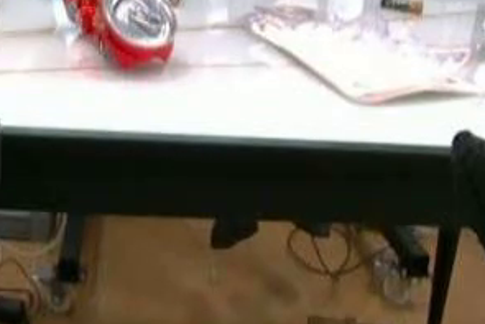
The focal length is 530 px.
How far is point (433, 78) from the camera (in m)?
0.35
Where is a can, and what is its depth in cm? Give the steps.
Pixel: (135, 17)
Opposite edges: (97, 23), (175, 23)
Apparent size = 175 - 97 = 78 px
Real size ≈ 5.2 cm
Depth = focal length × real size / apparent size = 530 × 5.2 / 78 = 35.3 cm
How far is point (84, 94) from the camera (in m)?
0.32
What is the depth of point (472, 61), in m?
0.41
